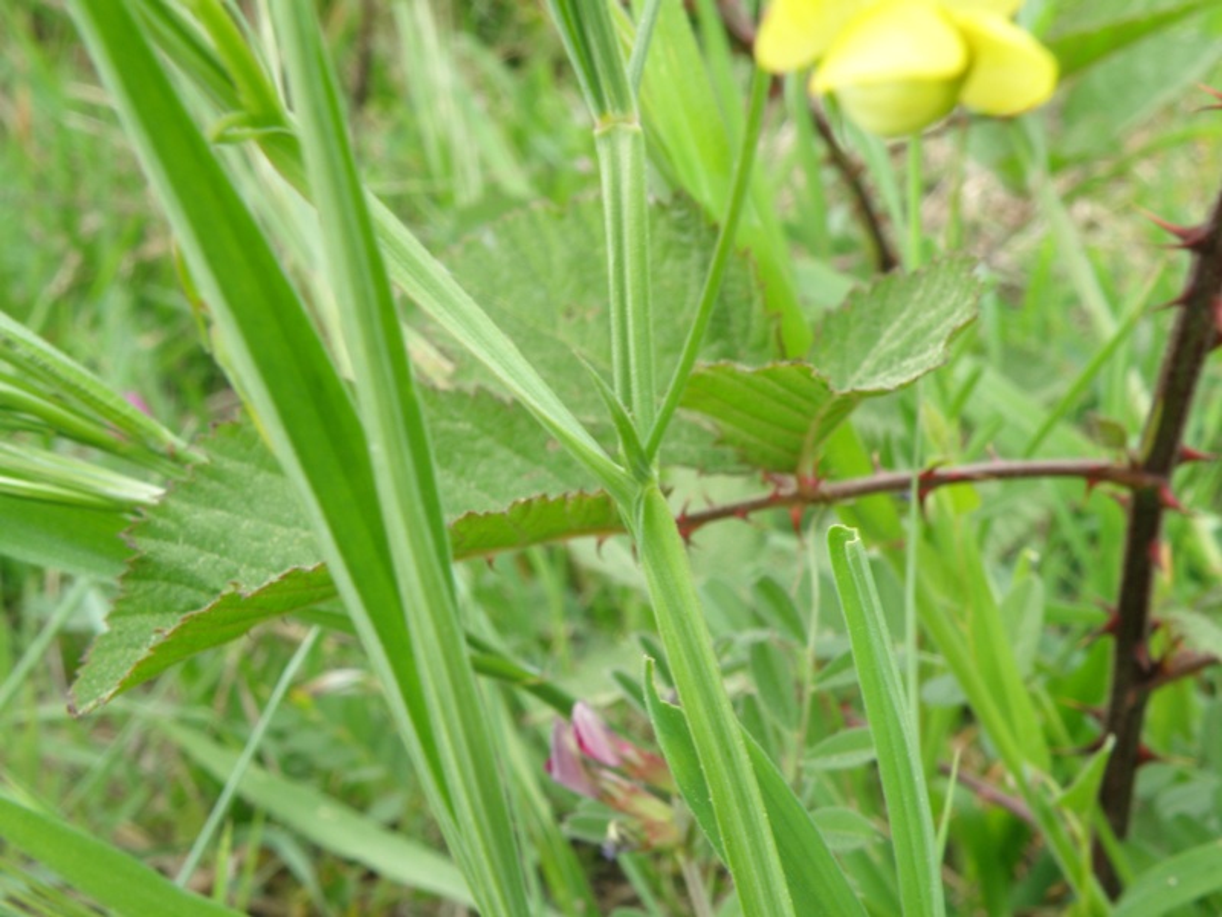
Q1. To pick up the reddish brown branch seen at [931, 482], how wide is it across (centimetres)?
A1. 0.3

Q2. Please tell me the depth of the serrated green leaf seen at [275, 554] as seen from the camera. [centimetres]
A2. 22.9

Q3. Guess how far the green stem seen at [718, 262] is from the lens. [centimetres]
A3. 18.7

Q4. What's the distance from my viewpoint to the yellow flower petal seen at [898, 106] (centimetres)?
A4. 17.2

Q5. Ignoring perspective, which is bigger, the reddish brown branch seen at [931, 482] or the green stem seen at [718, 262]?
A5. reddish brown branch

